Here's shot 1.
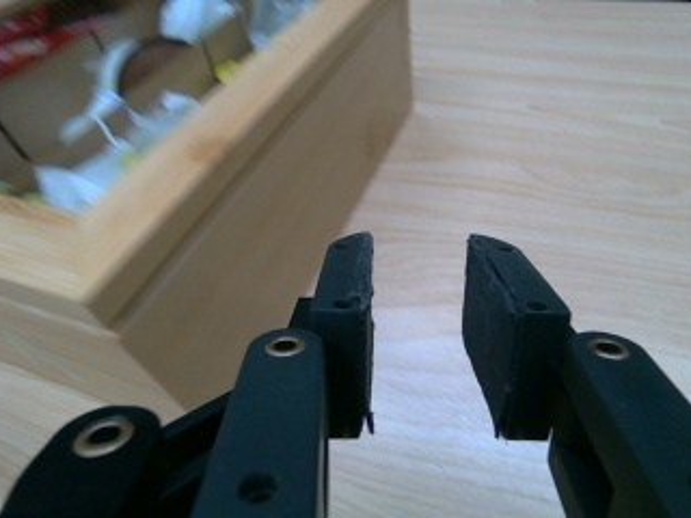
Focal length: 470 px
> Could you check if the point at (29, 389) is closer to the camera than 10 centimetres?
nope
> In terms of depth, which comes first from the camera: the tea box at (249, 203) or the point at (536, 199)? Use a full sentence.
Of the tea box at (249, 203) and the point at (536, 199), the one in front from the camera's view is the tea box at (249, 203).
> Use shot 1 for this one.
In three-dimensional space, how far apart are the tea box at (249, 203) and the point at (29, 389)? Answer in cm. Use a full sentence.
The straight-line distance between the tea box at (249, 203) and the point at (29, 389) is 12.9 centimetres.
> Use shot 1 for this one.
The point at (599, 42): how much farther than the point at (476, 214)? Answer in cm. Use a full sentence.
The difference in camera distance, the point at (599, 42) minus the point at (476, 214), is 9.6 centimetres.
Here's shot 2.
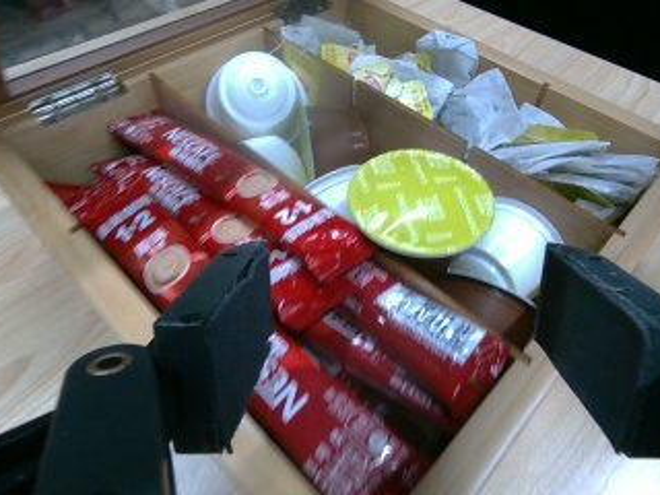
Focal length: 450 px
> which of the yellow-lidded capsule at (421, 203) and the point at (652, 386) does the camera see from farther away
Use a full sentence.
Depth comparison of the yellow-lidded capsule at (421, 203) and the point at (652, 386): the farther is the yellow-lidded capsule at (421, 203).
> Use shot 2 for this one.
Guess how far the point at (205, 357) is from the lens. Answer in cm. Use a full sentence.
The camera is separated from the point at (205, 357) by 6.9 centimetres.
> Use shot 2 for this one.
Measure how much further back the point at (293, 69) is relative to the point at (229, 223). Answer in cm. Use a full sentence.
Relative to the camera, the point at (293, 69) is deeper than the point at (229, 223) by 8.2 centimetres.
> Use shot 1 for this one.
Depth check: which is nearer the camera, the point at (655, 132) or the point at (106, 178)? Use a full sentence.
Of the point at (655, 132) and the point at (106, 178), the one in front from the camera's view is the point at (106, 178).
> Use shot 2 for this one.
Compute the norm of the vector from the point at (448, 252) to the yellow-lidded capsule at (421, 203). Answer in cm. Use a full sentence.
Between the point at (448, 252) and the yellow-lidded capsule at (421, 203), the distance is 2.2 centimetres.
